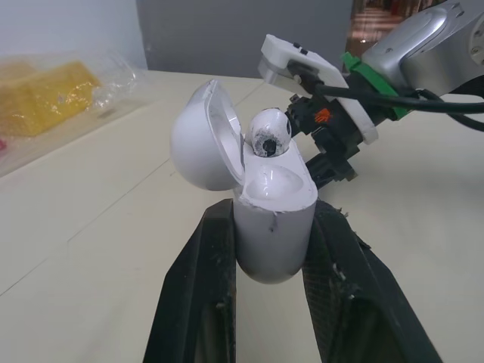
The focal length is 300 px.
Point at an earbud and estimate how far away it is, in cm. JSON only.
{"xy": [269, 132], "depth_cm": 8.2}
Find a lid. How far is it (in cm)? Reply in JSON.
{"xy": [207, 139], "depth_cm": 7.0}
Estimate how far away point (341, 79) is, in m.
0.20
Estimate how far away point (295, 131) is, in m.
0.24
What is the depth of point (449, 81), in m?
0.20
